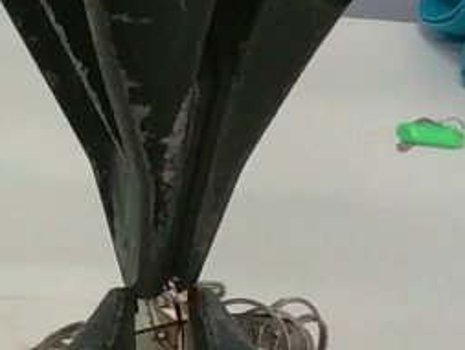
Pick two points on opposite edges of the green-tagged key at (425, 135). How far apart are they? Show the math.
Actual size ~ 5.0 cm
Edges: (397, 135), (464, 135)
Size in pixels = 464 - 397 = 67 px
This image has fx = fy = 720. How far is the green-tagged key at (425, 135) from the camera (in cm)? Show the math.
Depth = focal length * actual size / size in pixels = 720 * 5.0 / 67 = 53.7 cm
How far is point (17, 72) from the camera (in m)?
0.530
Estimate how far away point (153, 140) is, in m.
0.106
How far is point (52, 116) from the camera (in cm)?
49.3
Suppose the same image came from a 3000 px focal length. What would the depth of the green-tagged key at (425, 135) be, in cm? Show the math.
Depth = focal length * actual size / size in pixels = 3000 * 5.0 / 67 = 223.9 cm
